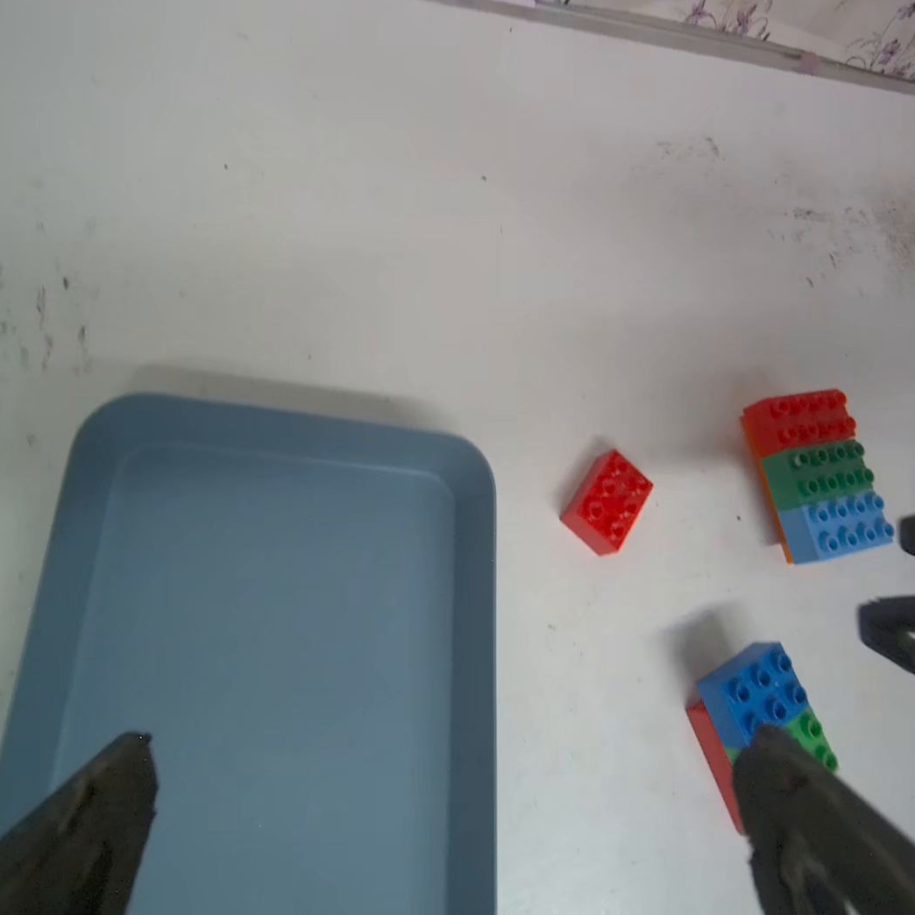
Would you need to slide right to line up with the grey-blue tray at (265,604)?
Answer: no
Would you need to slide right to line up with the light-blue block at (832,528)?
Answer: yes
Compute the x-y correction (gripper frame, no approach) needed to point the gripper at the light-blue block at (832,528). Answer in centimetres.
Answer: Move 22.9 centimetres right and 12.5 centimetres down.
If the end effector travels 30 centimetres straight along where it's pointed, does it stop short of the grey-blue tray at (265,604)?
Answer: no
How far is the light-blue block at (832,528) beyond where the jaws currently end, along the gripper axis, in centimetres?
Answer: Roughly 22.7 centimetres ahead of the tips.
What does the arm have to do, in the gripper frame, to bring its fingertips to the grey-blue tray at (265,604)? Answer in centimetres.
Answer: Go 8.9 centimetres left, 11.0 centimetres down and 15.2 centimetres forward.
